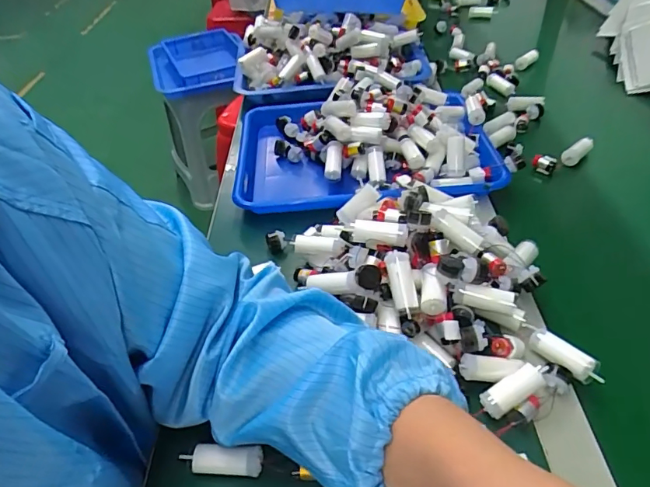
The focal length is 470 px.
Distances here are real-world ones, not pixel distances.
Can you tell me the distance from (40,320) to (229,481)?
19.3 centimetres

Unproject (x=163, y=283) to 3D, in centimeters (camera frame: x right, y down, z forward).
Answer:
(-9.7, 2.4, 28.2)

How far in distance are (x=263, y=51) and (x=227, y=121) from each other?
0.702m

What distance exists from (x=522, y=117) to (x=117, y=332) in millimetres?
635

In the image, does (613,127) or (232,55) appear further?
(232,55)

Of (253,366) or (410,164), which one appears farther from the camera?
(410,164)

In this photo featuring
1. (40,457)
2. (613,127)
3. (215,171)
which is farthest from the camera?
(215,171)

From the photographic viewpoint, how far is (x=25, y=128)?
0.218m

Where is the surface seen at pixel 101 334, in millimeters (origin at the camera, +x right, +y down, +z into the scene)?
(-118, 48, 247)

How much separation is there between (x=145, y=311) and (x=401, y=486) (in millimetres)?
168

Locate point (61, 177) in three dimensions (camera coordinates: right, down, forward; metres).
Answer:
(-0.127, -0.032, 0.225)

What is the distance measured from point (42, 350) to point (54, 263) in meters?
0.040

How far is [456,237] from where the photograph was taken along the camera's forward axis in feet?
1.363

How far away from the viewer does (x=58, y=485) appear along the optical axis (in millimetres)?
221

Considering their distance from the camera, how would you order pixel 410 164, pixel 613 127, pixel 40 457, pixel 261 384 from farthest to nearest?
pixel 613 127, pixel 410 164, pixel 261 384, pixel 40 457

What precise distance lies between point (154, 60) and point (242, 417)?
1.928 metres

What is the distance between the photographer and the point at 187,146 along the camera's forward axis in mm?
1812

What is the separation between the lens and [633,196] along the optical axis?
809 millimetres

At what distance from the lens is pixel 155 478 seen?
1.117 ft

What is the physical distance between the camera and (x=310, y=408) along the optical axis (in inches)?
10.51

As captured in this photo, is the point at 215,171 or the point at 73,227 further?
the point at 215,171

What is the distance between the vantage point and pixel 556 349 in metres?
0.387

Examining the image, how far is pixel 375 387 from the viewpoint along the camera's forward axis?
0.246 meters
